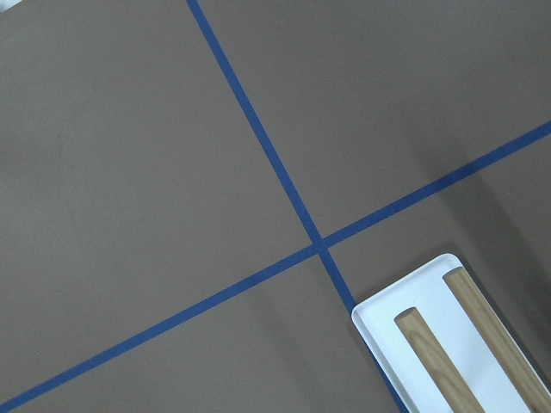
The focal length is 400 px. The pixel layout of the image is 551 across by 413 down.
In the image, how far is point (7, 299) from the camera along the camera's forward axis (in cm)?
41.9

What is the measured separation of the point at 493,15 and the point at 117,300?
44.8 cm

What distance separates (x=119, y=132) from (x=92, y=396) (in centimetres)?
26.7

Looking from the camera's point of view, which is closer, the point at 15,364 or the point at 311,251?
the point at 311,251

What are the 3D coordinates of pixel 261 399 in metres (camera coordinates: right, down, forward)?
(-0.013, 0.175, 0.367)

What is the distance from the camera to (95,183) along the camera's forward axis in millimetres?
415

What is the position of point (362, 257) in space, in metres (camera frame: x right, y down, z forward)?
(0.079, 0.044, 0.364)

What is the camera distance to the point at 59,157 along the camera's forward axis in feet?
1.39

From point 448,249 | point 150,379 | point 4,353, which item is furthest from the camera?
point 4,353

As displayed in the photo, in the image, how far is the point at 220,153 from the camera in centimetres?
39.5

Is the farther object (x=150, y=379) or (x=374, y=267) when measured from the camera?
(x=150, y=379)

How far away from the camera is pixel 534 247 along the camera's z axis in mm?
341

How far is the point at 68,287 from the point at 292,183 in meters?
0.25

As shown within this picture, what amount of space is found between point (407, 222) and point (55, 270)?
1.161 ft

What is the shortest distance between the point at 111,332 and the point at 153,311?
1.94 inches

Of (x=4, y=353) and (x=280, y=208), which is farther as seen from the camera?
(x=4, y=353)

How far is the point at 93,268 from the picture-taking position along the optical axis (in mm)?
406

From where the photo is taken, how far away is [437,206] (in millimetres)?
357

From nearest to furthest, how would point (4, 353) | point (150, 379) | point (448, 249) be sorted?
point (448, 249), point (150, 379), point (4, 353)

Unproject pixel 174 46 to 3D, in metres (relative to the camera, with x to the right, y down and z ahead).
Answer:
(-0.105, -0.168, 0.414)

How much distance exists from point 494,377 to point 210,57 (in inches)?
15.49

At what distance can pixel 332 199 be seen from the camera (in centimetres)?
37.3

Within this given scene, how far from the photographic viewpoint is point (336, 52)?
385mm
